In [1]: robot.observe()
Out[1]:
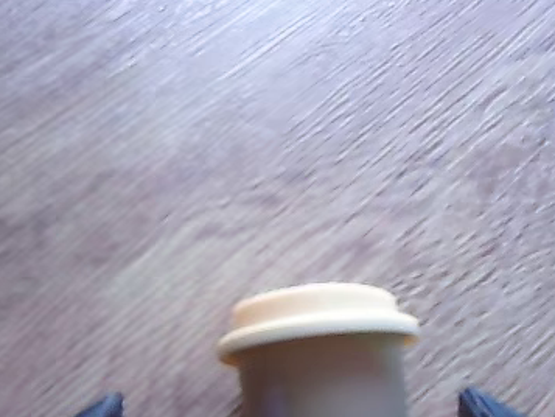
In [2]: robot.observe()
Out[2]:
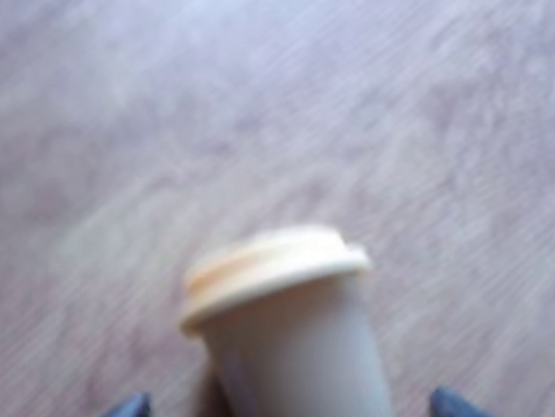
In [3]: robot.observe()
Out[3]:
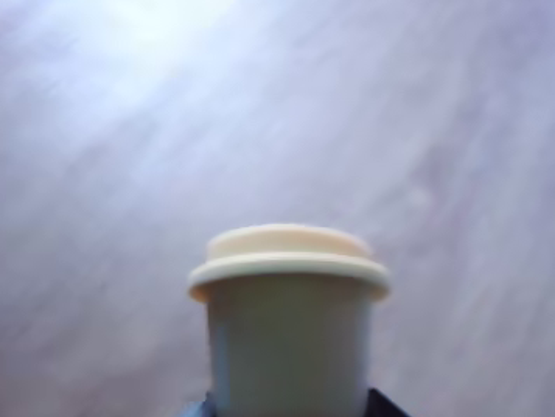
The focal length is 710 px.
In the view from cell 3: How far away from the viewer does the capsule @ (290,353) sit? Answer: roughly 11.2 cm
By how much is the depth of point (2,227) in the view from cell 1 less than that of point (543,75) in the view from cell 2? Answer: 4.0 cm
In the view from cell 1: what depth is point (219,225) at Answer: roughly 16.2 cm
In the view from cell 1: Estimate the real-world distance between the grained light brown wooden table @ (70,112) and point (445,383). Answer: roughly 10.7 cm
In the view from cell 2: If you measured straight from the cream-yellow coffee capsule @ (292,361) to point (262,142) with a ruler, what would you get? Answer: roughly 6.9 cm
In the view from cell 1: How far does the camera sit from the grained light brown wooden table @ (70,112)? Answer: roughly 17.2 cm
